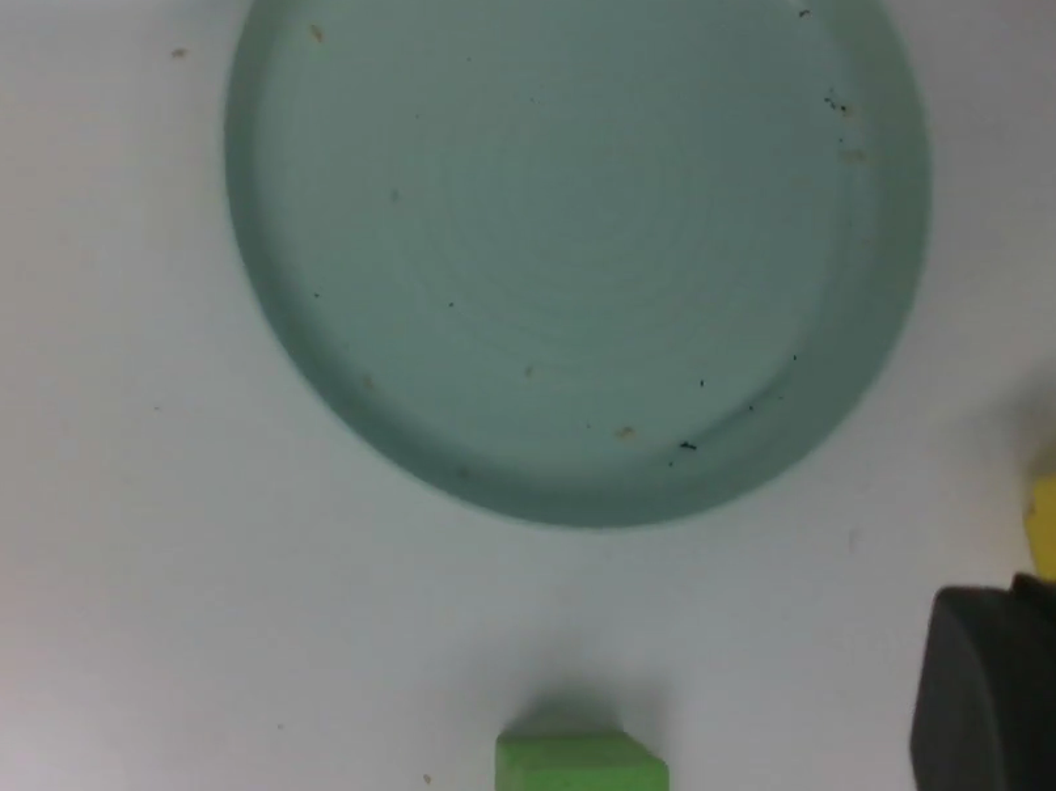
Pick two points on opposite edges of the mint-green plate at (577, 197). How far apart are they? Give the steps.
Actual size: about 19.1 cm
Edges: (231, 210), (928, 210)
Size in the image = 928 - 231 = 697 px
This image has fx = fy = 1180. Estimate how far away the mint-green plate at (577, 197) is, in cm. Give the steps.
Depth = focal length * actual size / size in the image = 1180 * 19.1 / 697 = 32.3 cm
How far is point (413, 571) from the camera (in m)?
0.30
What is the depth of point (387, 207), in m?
0.31
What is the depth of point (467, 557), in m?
0.30
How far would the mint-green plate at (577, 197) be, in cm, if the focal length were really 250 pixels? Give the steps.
Depth = focal length * actual size / size in the image = 250 * 19.1 / 697 = 6.9 cm
